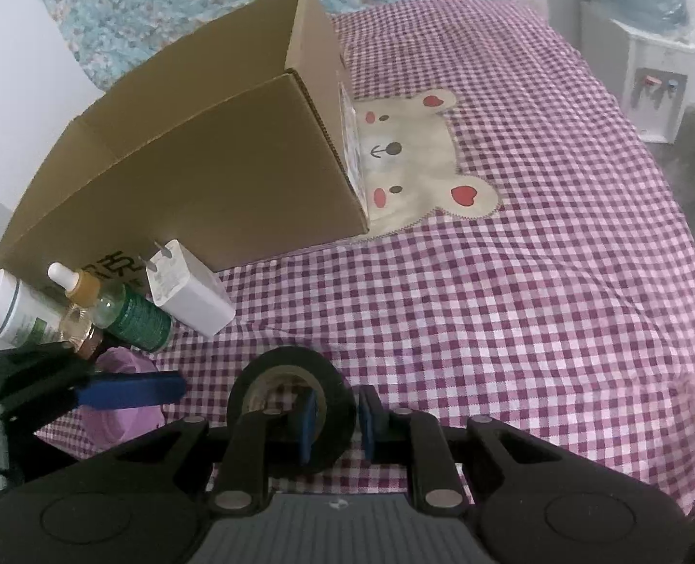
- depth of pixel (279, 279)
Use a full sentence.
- Pixel (279, 279) has a depth from the camera of 209 mm.
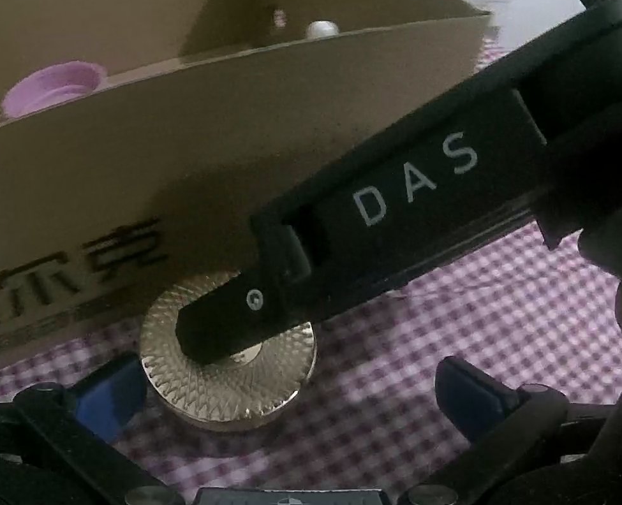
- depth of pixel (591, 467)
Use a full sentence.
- Pixel (591, 467) has a depth from the camera of 62 mm.
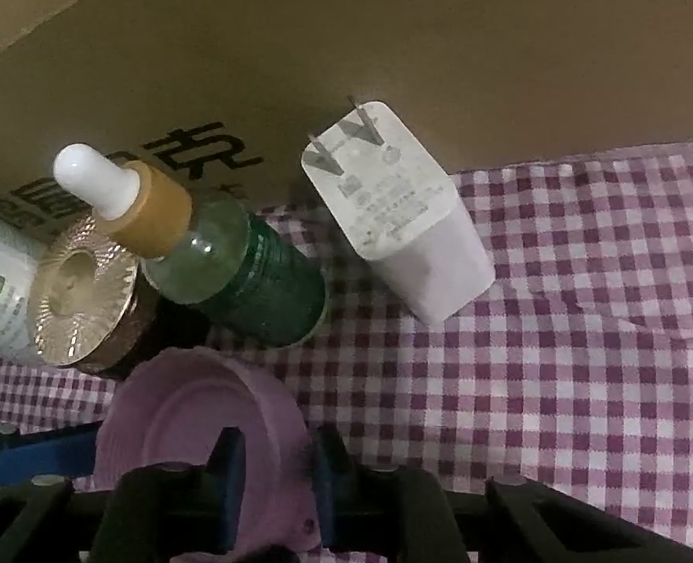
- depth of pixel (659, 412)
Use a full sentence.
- Pixel (659, 412) has a depth from the camera of 129 mm.
